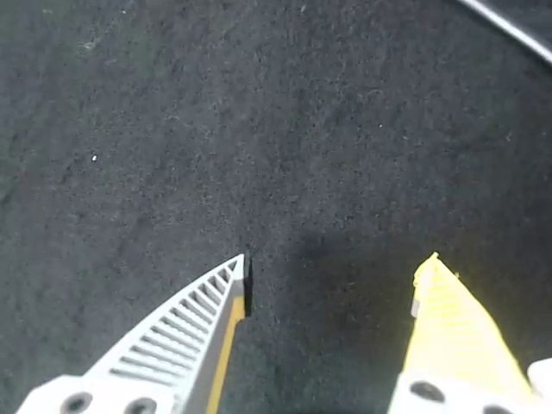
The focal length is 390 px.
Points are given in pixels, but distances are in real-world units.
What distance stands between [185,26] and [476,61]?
11.3 centimetres

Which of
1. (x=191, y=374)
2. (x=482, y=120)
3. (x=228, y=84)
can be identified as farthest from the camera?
(x=228, y=84)

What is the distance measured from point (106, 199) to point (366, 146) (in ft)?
0.35

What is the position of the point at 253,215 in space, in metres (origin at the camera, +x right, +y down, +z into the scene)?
(-0.005, 0.005, 0.151)

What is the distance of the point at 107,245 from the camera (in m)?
0.16

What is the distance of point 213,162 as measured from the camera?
0.16 m

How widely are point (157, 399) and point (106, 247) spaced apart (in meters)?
0.10

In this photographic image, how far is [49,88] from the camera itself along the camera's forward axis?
7.05 inches

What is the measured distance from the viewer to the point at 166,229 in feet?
0.52

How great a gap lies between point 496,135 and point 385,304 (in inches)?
2.71

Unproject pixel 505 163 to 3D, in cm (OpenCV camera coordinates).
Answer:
(8.0, -1.3, 13.2)

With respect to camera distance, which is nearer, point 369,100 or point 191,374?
point 191,374

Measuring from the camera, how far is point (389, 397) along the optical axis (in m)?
0.13

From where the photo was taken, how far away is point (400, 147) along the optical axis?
0.461 ft

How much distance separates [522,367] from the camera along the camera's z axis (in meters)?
0.12

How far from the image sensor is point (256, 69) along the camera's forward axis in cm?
15.6

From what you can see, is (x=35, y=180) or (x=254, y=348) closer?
(x=254, y=348)

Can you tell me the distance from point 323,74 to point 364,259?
71 mm

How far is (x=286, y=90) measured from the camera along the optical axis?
15.2 cm

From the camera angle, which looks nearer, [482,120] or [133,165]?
[482,120]

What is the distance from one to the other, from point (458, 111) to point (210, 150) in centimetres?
9.2

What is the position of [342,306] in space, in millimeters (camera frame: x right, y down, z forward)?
(27, 37, 140)

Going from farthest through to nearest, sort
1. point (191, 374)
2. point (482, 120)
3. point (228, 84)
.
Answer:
point (228, 84) → point (482, 120) → point (191, 374)
